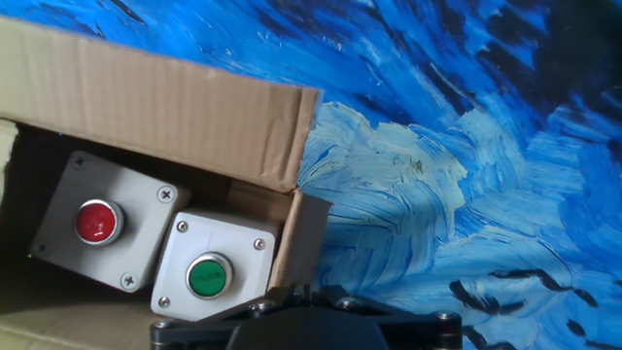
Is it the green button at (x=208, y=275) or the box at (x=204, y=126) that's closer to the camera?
Looks like the box.
